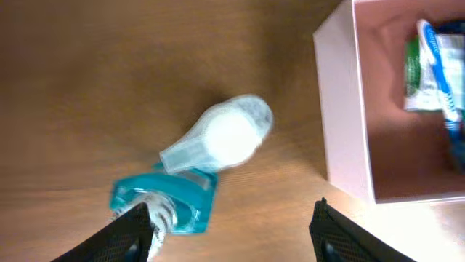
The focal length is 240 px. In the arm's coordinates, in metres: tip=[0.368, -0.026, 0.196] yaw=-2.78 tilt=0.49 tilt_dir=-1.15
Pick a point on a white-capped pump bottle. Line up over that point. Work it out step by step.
White-capped pump bottle: at (228, 134)
Where the gripper would land: (237, 162)
Offset right in the picture ≈ -0.003 m
Offset up in the picture ≈ 0.033 m
Picture right, in the arm's axes = (cos(yaw), sin(yaw)) = (cos(-2.78), sin(-2.78)) = (-0.935, -0.354)
Picture up, in the arm's axes = (-sin(yaw), cos(yaw)) = (0.354, -0.935)
Move = offset right * picture right + offset up * picture up = -0.003 * (-0.935, -0.354) + 0.033 * (0.354, -0.935) = (0.014, -0.030) m
New position = tip + move = (0.368, -0.026) + (0.014, -0.030) = (0.382, -0.056) m
Distance to move = sqrt(0.014^2 + (-0.030)^2) = 0.033 m
Lined up before moving (within 0.02 m)? 0.033 >= 0.02, so no
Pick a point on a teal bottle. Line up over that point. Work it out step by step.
Teal bottle: at (178, 200)
Where the gripper would land: (237, 162)
Offset right in the picture ≈ -0.040 m
Offset up in the picture ≈ -0.013 m
Picture right, in the arm's axes = (cos(yaw), sin(yaw)) = (cos(-2.78), sin(-2.78)) = (-0.935, -0.354)
Picture up, in the arm's axes = (-sin(yaw), cos(yaw)) = (0.354, -0.935)
Move = offset right * picture right + offset up * picture up = -0.040 * (-0.935, -0.354) + (-0.013) * (0.354, -0.935) = (0.033, 0.026) m
New position = tip + move = (0.368, -0.026) + (0.033, 0.026) = (0.401, 0.000) m
Distance to move = sqrt(0.033^2 + 0.026^2) = 0.042 m
Lined up before moving (within 0.02 m)? 0.042 >= 0.02, so no
